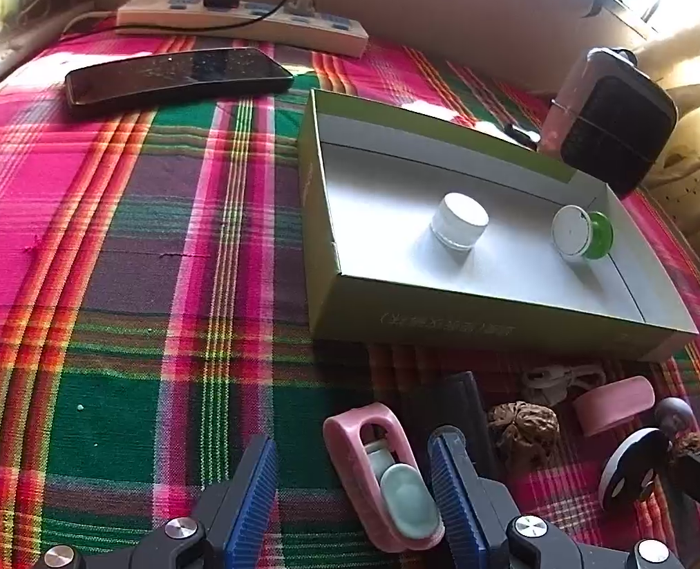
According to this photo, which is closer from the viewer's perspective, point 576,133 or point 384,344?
point 384,344

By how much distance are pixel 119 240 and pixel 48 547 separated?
0.406ft

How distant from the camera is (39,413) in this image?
0.355ft

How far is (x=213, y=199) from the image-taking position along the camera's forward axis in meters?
0.196

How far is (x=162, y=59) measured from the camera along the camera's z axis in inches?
10.54

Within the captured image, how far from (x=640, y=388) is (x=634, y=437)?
0.133ft

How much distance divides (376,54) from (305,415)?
0.424 m

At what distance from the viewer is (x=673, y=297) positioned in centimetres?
22.7

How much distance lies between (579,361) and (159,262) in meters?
0.208

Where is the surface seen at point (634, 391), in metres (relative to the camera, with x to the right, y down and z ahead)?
(0.136, 0.047, 0.165)

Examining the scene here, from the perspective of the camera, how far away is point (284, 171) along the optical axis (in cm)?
22.4

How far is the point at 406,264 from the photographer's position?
201mm

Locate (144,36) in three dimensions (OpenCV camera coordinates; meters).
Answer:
(-0.194, -0.244, 0.326)

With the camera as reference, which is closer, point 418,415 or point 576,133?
point 418,415

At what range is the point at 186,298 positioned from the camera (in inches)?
6.11

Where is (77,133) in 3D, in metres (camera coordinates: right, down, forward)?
(-0.157, -0.093, 0.202)

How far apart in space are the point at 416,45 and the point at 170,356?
1.810 ft

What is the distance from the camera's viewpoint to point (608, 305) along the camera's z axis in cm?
24.3

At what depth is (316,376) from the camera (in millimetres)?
150

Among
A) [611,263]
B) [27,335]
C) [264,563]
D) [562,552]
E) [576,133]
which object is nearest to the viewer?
[562,552]

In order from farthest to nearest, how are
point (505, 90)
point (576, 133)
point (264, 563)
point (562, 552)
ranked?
1. point (505, 90)
2. point (576, 133)
3. point (264, 563)
4. point (562, 552)

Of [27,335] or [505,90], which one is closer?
[27,335]
